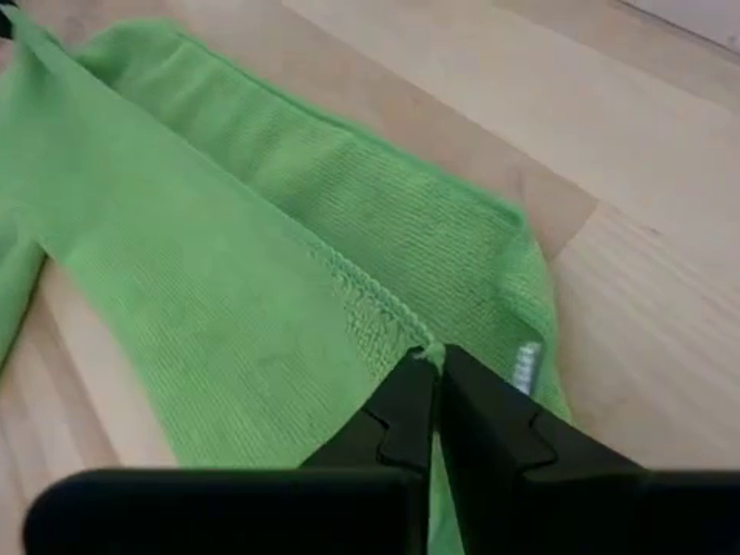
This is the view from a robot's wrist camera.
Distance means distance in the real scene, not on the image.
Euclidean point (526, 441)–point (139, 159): 29 cm.
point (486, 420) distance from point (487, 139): 16 cm.
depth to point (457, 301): 18 cm.
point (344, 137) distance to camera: 23 cm.
